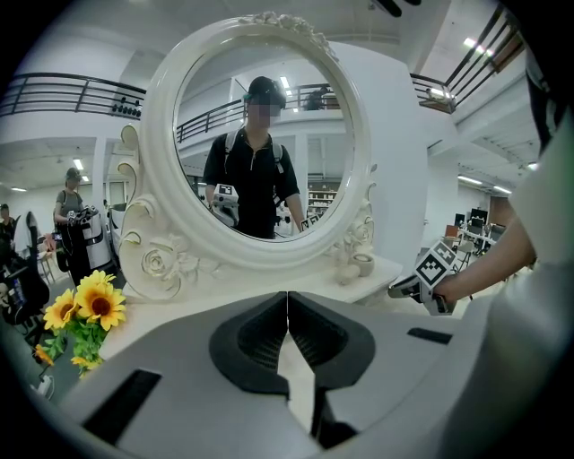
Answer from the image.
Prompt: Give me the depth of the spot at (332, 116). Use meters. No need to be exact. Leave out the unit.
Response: 2.11

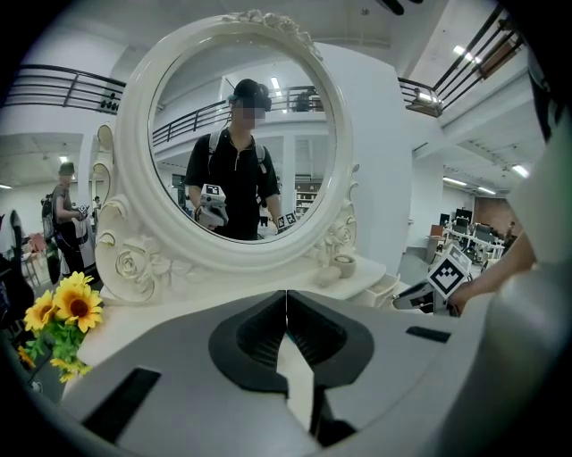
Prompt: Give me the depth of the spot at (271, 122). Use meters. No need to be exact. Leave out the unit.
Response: 2.38

